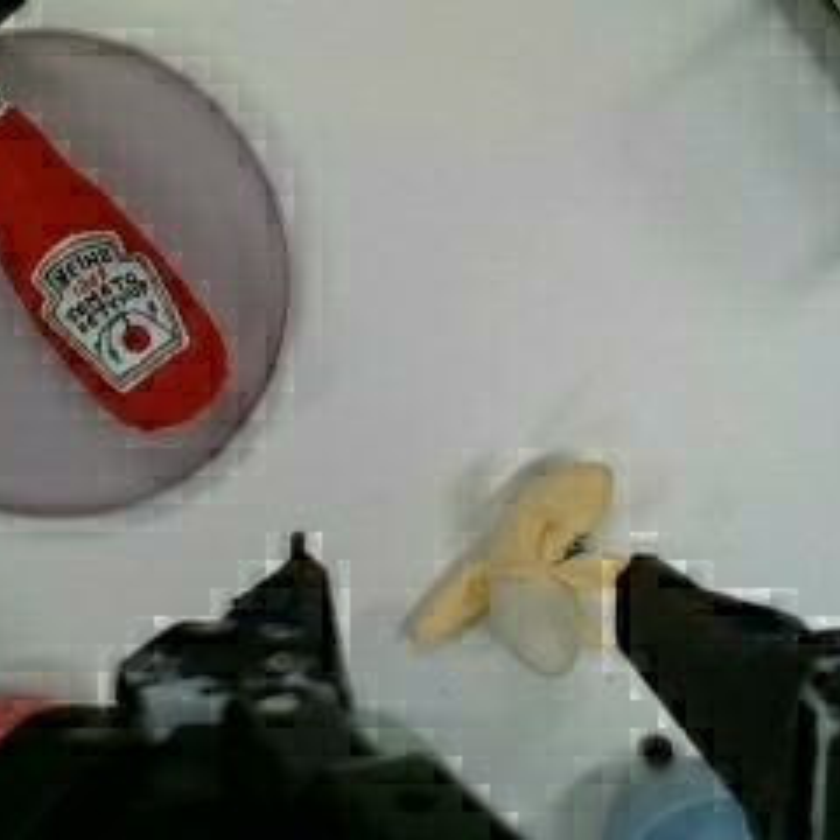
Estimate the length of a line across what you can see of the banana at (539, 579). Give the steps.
True size ≈ 7.9 cm
Endpoints: (494, 537), (599, 635)
Size in pixels = √((599 − 494)² + (635 − 537)²) = 144 px
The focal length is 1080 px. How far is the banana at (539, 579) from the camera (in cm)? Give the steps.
Depth = focal length × true size ÷ size in pixels = 1080 × 7.9 ÷ 144 = 59.2 cm
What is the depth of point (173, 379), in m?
0.511
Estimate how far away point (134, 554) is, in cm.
55.1
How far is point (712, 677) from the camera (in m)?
0.145
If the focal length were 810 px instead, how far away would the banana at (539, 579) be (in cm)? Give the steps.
Depth = focal length × true size ÷ size in pixels = 810 × 7.9 ÷ 144 = 44.4 cm
